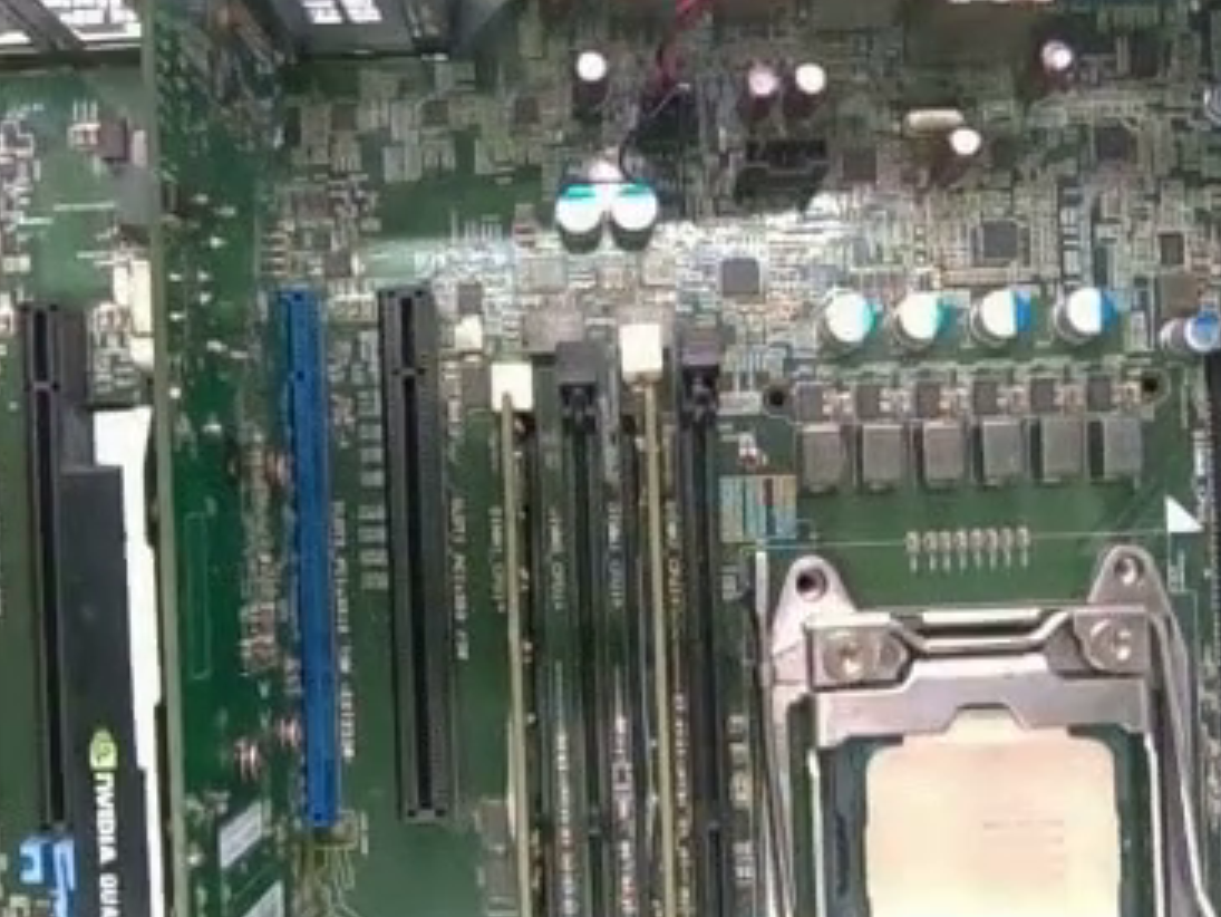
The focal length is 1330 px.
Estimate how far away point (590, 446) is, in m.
0.23
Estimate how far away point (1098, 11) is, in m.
0.23
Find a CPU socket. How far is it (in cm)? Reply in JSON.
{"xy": [1005, 915], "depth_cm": 22.5}
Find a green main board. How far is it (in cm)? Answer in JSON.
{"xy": [336, 179], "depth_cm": 23.2}
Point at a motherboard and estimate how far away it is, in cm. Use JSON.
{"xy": [496, 537], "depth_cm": 23.1}
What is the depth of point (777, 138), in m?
0.22
